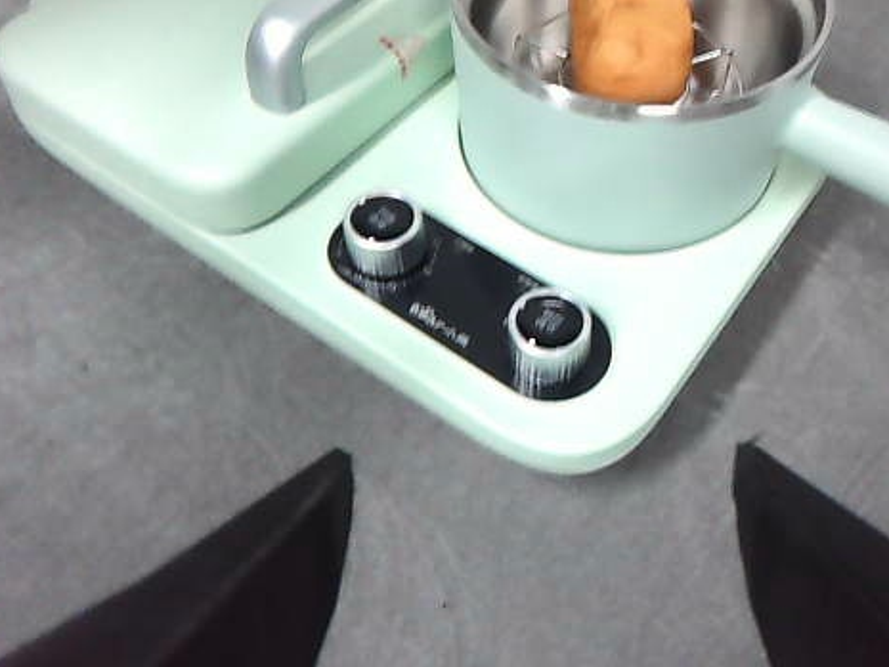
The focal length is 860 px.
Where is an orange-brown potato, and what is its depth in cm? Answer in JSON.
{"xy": [629, 21], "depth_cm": 34.7}
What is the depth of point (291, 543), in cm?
9.7
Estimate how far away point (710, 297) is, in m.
0.36
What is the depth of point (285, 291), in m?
0.36
